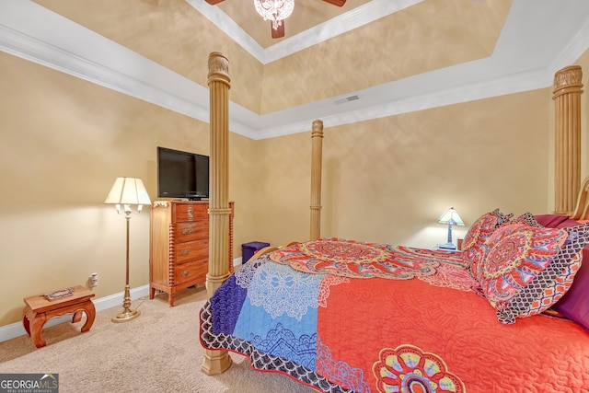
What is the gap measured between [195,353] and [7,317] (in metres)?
1.68

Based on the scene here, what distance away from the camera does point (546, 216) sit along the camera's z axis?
1.38 m

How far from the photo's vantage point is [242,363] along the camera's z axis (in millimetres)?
1637

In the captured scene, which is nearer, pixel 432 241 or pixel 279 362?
pixel 279 362

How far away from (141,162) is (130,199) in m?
0.70

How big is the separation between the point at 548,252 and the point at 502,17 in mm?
2099

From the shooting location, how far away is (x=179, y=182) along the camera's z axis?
285cm

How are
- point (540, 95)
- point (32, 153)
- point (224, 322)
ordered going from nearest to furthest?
point (224, 322), point (32, 153), point (540, 95)

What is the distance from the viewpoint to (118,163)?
2.51m

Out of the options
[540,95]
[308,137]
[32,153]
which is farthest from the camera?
[308,137]

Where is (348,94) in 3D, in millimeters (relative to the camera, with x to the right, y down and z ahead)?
(730, -1384, 2969)

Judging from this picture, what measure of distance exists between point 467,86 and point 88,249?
477cm

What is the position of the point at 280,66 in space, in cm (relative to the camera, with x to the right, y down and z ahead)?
(-21, -190, 321)

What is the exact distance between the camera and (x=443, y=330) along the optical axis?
0.88 m

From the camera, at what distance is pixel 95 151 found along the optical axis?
2.34 m

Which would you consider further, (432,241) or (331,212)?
(331,212)

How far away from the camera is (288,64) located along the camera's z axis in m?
3.15

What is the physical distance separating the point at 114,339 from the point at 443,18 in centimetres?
427

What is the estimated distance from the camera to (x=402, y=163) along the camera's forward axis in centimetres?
316

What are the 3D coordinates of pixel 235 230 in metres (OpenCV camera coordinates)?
(-1.07, 0.62, 3.96)

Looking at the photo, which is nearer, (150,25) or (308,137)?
(150,25)

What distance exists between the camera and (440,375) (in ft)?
2.77

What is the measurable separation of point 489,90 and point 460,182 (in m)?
1.14
